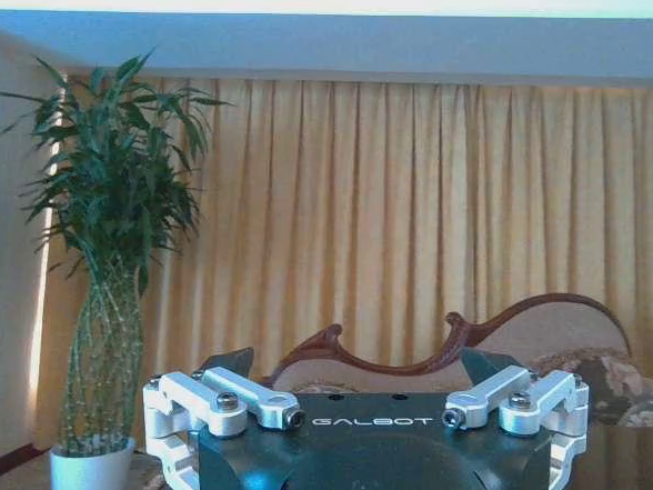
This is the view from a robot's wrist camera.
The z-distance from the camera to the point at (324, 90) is 2722 mm.
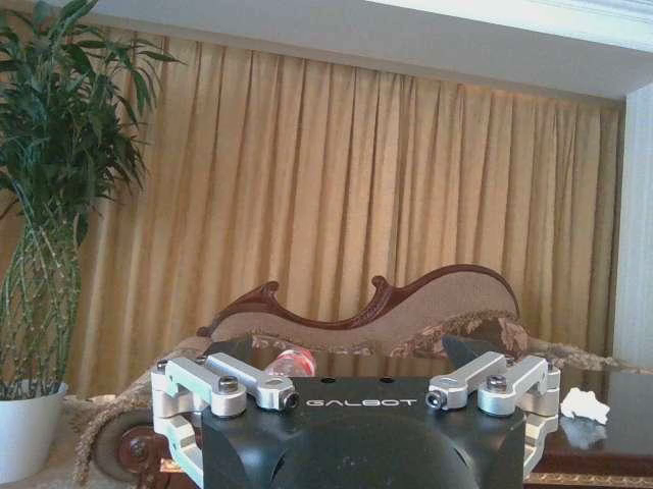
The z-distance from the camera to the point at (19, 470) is 1659 mm.
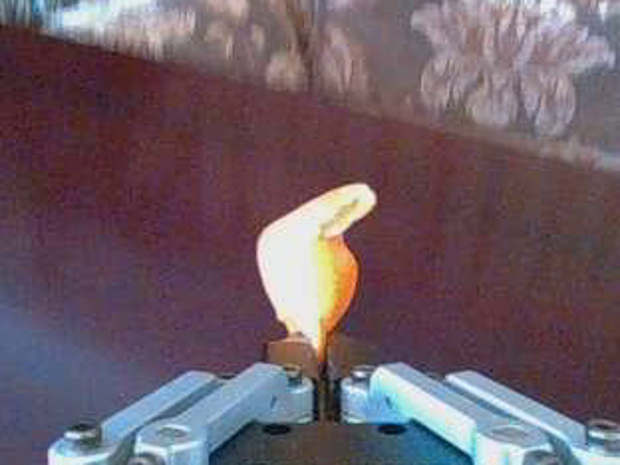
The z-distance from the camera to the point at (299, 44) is 1352 mm.
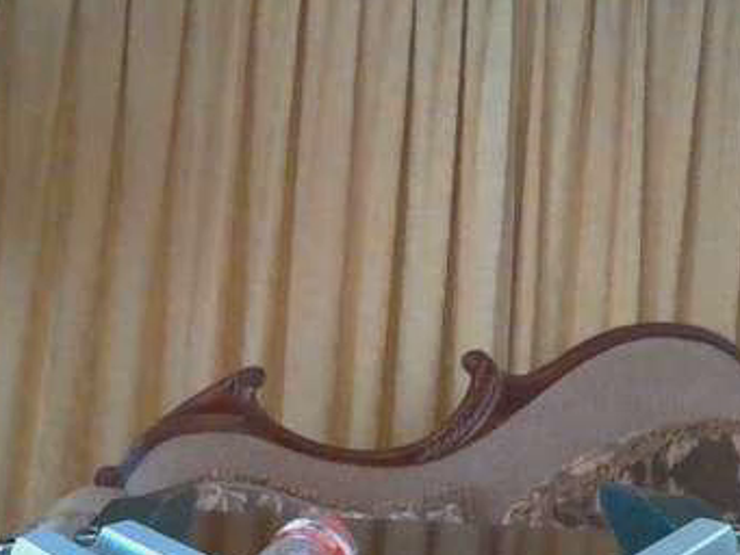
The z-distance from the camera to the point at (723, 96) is 2852 mm.
